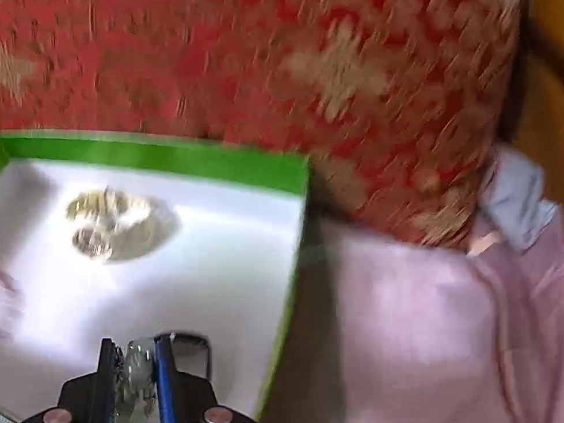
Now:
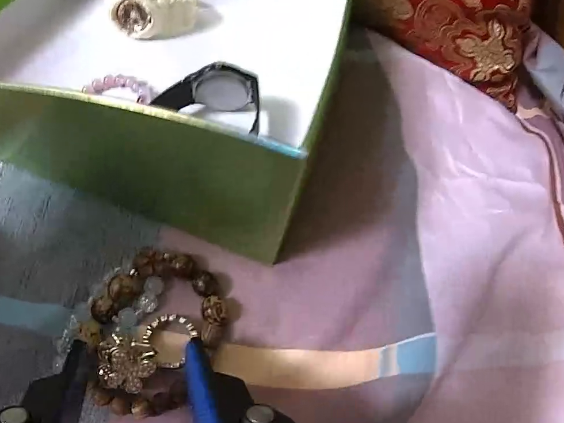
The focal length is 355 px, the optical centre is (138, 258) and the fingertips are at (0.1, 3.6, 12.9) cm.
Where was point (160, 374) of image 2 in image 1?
out of view
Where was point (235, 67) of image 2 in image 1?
[189, 333]
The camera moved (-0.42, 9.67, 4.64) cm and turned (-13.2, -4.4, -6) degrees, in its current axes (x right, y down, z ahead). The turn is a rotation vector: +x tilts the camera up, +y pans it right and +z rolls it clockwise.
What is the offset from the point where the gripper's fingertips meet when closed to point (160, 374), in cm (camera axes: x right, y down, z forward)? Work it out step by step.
Same point in image 1: out of view, so can't triangulate
Depth ~ 13.1 cm
Right of the camera ~ 0.8 cm
Down from the camera ~ 4.5 cm
Offset = (right, down, depth) - fingertips = (0.8, 4.5, 13.1) - (0.1, 3.6, 12.9) = (0.7, 0.9, 0.2) cm
Between the fingers? yes
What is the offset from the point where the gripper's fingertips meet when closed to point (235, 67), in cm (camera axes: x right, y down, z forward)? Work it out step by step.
Same point in image 1: (189, 333)
Lens distortion: too large to triangulate
Depth ~ 15.2 cm
Right of the camera ~ 4.8 cm
Down from the camera ~ -9.5 cm
Offset = (right, down, depth) - fingertips = (4.8, -9.5, 15.2) - (0.1, 3.6, 12.9) = (4.7, -13.1, 2.3) cm
Between the fingers? no
